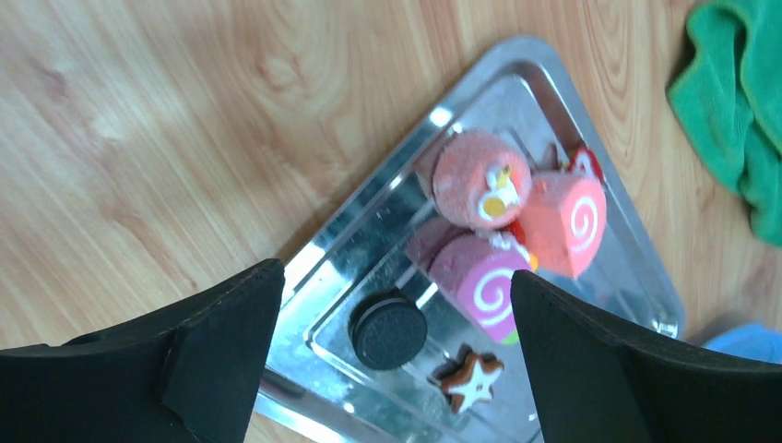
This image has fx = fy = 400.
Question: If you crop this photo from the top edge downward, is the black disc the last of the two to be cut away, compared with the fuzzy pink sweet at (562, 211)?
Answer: yes

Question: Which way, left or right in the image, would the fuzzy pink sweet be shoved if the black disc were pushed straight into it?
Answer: right

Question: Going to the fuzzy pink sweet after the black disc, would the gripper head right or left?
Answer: right

